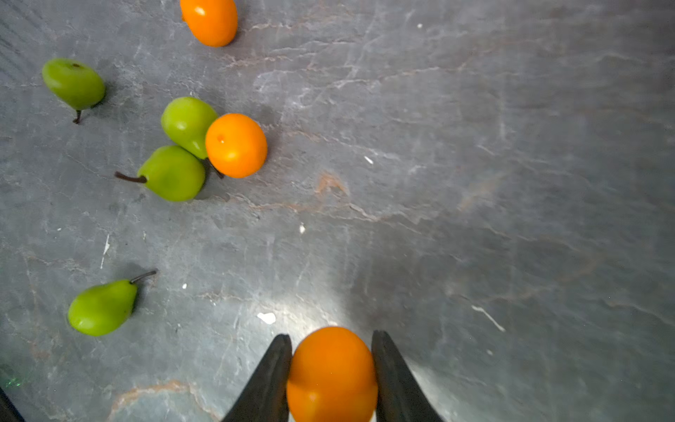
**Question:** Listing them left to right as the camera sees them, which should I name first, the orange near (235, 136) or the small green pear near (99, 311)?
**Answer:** the small green pear

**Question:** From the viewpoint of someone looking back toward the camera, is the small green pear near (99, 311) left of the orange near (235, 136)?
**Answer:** no

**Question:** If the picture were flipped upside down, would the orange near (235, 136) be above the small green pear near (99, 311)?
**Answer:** no

